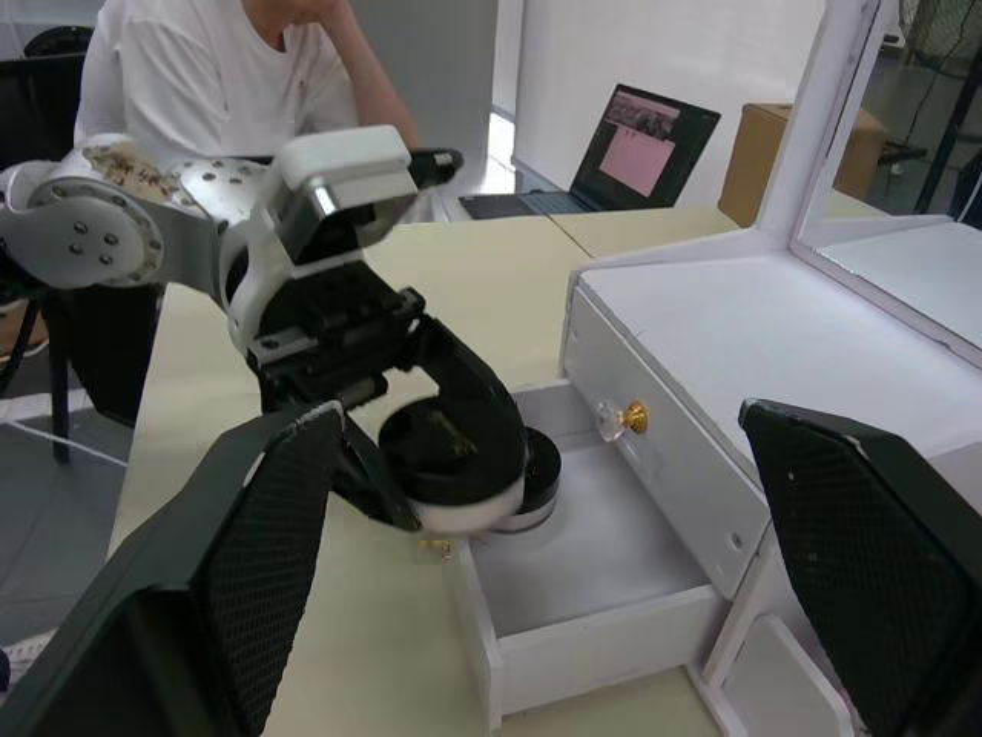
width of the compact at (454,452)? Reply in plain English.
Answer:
Somewhere near 5.1 centimetres.
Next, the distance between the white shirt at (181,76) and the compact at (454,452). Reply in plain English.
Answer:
approx 88.3 centimetres
